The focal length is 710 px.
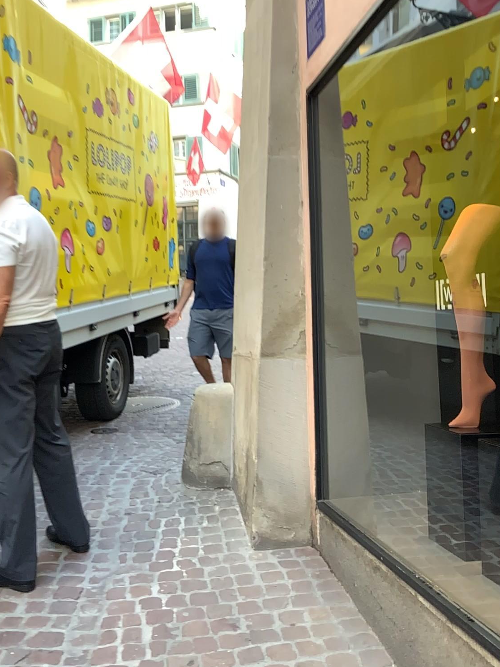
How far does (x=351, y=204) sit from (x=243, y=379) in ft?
3.47

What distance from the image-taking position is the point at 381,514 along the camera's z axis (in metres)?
2.70

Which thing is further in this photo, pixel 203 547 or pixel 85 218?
pixel 85 218

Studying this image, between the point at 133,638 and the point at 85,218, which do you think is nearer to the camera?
the point at 133,638

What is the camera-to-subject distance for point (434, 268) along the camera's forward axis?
124 inches

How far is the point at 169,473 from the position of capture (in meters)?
4.11

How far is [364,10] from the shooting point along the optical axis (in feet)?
7.49

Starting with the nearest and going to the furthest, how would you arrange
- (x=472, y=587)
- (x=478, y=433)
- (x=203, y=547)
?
1. (x=472, y=587)
2. (x=478, y=433)
3. (x=203, y=547)

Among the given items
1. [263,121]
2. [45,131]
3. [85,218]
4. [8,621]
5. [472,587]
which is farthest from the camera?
[85,218]

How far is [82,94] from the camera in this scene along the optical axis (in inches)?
193

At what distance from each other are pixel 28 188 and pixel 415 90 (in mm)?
2222

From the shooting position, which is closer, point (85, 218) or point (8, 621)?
point (8, 621)

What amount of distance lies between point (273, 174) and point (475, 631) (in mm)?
2128

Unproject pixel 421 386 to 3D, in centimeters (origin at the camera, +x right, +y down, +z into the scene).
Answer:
(77, 24, 318)

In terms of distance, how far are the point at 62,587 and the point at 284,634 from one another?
2.98ft

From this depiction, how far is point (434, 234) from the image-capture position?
3.14m

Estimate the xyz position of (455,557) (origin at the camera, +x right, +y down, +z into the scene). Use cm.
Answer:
(61, 66, 211)

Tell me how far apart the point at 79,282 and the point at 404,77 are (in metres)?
2.72

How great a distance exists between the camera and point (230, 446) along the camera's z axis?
3.70m

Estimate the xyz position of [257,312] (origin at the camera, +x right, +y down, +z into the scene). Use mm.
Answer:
(35, -102, 3445)

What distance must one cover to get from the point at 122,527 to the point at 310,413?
3.38 feet

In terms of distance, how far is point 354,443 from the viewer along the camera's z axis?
3083 millimetres

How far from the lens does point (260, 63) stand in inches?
138
